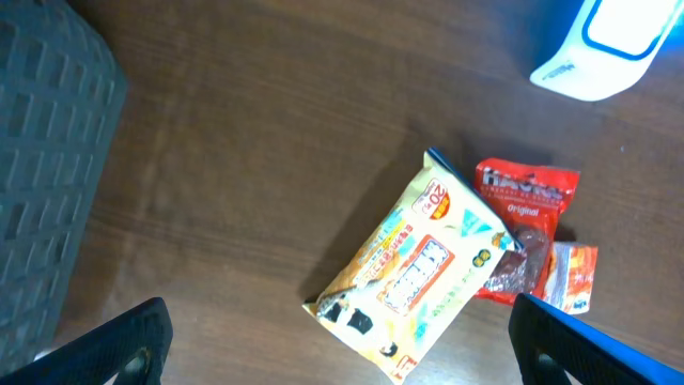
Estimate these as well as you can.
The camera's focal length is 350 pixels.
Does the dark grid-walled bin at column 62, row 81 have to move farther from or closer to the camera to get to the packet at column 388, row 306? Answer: farther
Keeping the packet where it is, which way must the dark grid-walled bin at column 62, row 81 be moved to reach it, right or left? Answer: right
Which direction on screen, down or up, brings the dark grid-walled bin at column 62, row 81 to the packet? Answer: down
